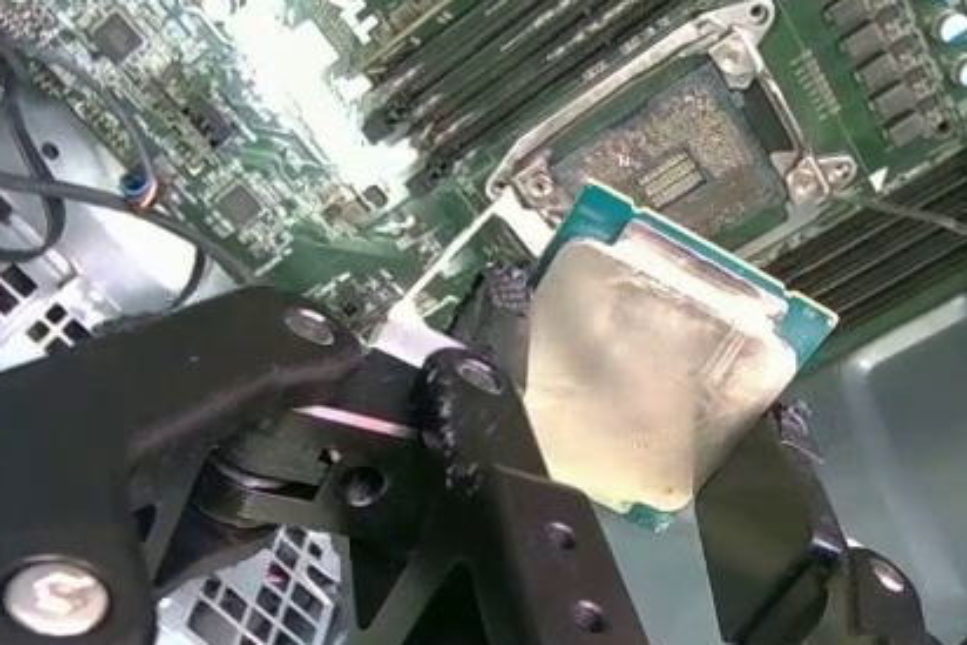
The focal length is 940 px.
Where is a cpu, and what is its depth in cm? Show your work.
Position in the image: (658, 367)
Endpoints: (529, 300), (749, 426)
Span in pixels = sqrt((749 - 529)^2 + (426 - 300)^2) = 254 px
True span: about 4.1 cm
Depth = focal length * true span / span in pixels = 940 * 4.1 / 254 = 15.2 cm
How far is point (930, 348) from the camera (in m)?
0.32
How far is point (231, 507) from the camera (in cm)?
9.8
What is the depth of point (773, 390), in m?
0.15
